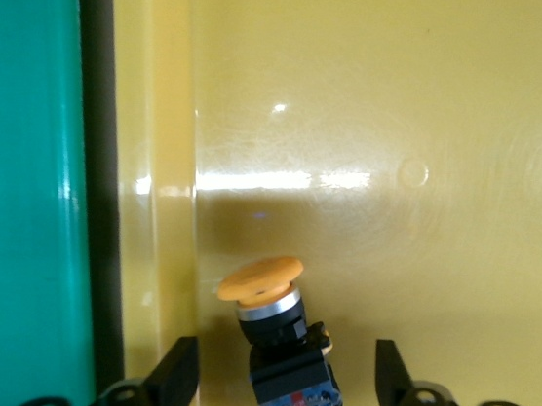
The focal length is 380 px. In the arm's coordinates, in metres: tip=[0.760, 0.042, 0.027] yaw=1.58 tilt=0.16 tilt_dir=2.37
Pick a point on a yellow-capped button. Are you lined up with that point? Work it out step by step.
Yellow-capped button: at (278, 357)
Going straight down, the gripper lands at: (289, 354)
Error right in the picture ~ -0.005 m
Error up in the picture ~ -0.001 m
Picture right, in the arm's axes = (cos(yaw), sin(yaw)) = (cos(1.58), sin(1.58)) = (-0.009, 1.000)
Picture up, in the arm's axes = (-sin(yaw), cos(yaw)) = (-1.000, -0.009)
Move = error right * picture right + error up * picture up = -0.005 * (-0.009, 1.000) + (-0.001) * (-1.000, -0.009) = (0.001, -0.005) m
Target = tip + move = (0.760, 0.042) + (0.001, -0.005) = (0.761, 0.037) m
Distance to move = sqrt(0.001**2 + (-0.005)**2) = 0.005 m
Lined up (within 0.02 m)? 0.005 < 0.02, so yes
